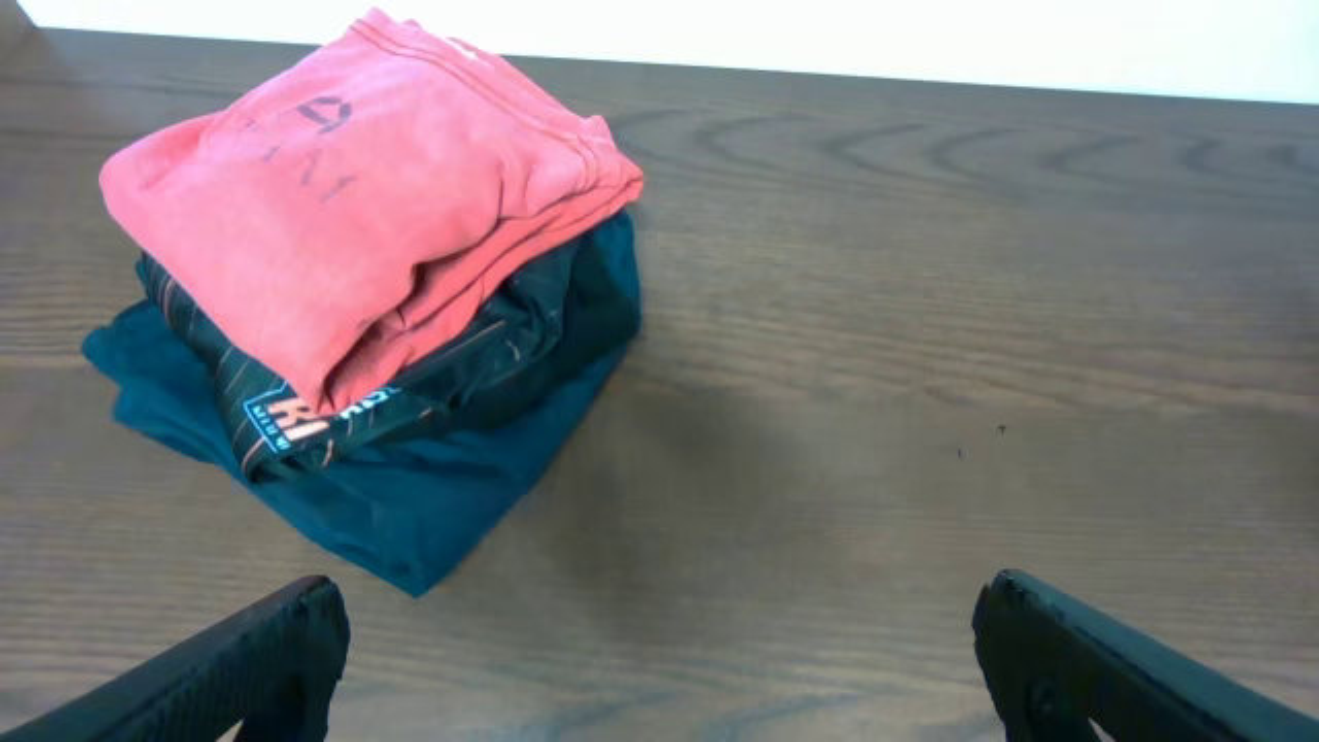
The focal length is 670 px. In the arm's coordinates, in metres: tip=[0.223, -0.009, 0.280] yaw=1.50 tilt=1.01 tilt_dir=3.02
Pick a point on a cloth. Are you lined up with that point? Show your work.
Cloth: pixel (400, 157)
Where the gripper would land if lowered vertically: (616, 732)
Gap right in the image ≈ -0.119 m
Gap up in the image ≈ 0.237 m
Image right, in the arm's axes = (cos(yaw), sin(yaw)) = (cos(1.50), sin(1.50)) = (0.071, 0.997)
Image up, in the arm's axes = (-sin(yaw), cos(yaw)) = (-0.997, 0.071)
Move = gap right * image right + gap up * image up = -0.119 * (0.071, 0.997) + 0.237 * (-0.997, 0.071) = (-0.245, -0.102) m
Goal = tip + move = (0.223, -0.009) + (-0.245, -0.102) = (-0.022, -0.111) m
Distance to move = sqrt((-0.245)^2 + (-0.102)^2) = 0.265 m
Lined up (within 0.02 m)? 0.265 >= 0.02, so no
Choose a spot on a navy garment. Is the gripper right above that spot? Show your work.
Navy garment: pixel (400, 506)
Where the gripper would land if lowered vertically: (616, 732)
Gap right in the image ≈ -0.114 m
Gap up in the image ≈ 0.096 m
Image right, in the arm's axes = (cos(yaw), sin(yaw)) = (cos(1.50), sin(1.50)) = (0.071, 0.997)
Image up, in the arm's axes = (-sin(yaw), cos(yaw)) = (-0.997, 0.071)
Move = gap right * image right + gap up * image up = -0.114 * (0.071, 0.997) + 0.096 * (-0.997, 0.071) = (-0.104, -0.107) m
Goal = tip + move = (0.223, -0.009) + (-0.104, -0.107) = (0.119, -0.116) m
Distance to move = sqrt((-0.104)^2 + (-0.107)^2) = 0.149 m
Lined up (within 0.02 m)? 0.149 >= 0.02, so no
